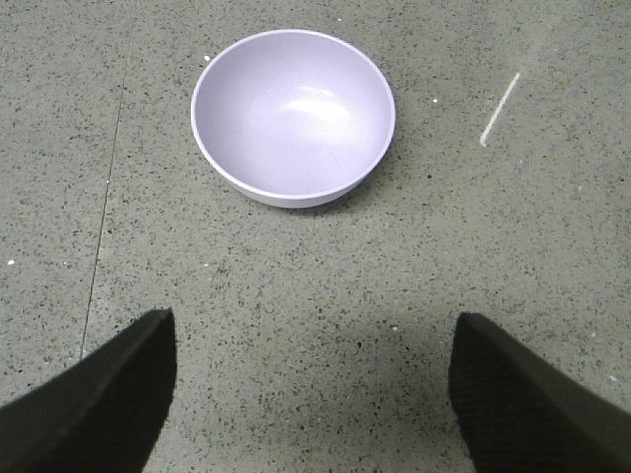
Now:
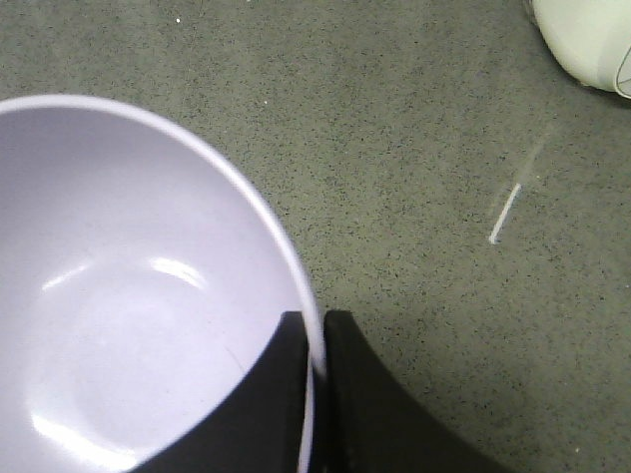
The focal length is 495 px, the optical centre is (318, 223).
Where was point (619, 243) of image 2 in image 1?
out of view
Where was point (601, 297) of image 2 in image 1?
[621, 178]
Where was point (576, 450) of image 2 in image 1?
[593, 334]
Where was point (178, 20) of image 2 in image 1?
out of view
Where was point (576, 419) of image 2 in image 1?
[593, 303]
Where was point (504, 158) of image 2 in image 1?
[519, 28]
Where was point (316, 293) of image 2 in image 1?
hidden
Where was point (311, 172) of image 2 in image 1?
hidden
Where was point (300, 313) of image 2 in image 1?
on the gripper
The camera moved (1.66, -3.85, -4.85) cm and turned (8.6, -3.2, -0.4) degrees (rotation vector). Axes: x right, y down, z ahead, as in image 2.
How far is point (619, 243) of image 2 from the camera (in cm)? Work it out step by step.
Same point in image 1: out of view, so can't triangulate
Depth by eye ≈ 44.7 cm
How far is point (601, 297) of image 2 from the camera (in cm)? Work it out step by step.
Same point in image 1: (621, 178)
Lens distortion: small
With the camera's turn undone = (621, 178) rotated by (-8.6, 3.2, 0.4) degrees = (660, 254)
Parallax in x = 660 - 601 = 59 px
Pixels from centre = 660 - 318 = 342 px
Depth = (focal length * move right - pixels from centre * move ahead) / parallax = (495 * 1.66 - 342 * (-4.85)) / 59 = (821.7 - (-1658.7)) / 59 = 2480.4 / 59 = 42.0 cm
